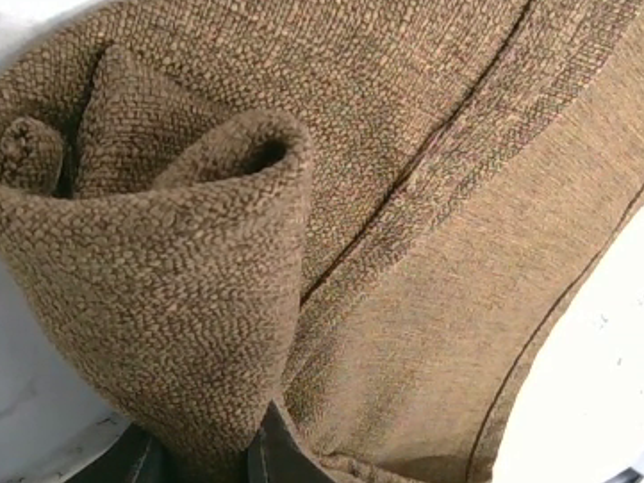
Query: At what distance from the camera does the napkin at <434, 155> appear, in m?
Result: About 0.149 m.
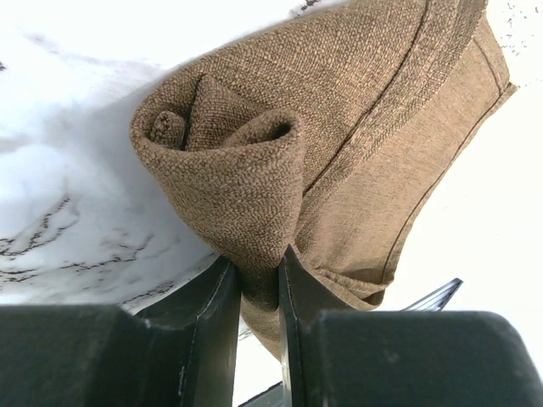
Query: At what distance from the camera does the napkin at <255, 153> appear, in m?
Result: About 0.087 m.
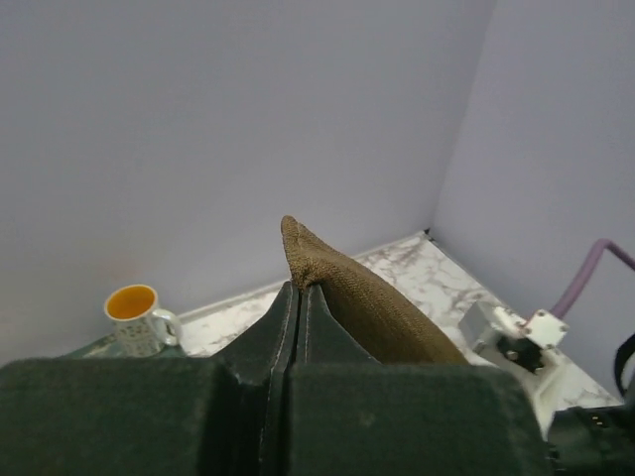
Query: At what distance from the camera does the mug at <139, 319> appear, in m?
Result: About 0.672 m.
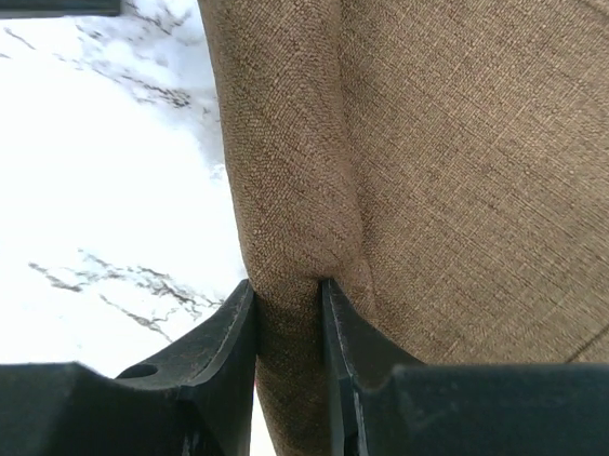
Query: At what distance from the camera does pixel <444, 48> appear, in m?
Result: About 0.136 m.
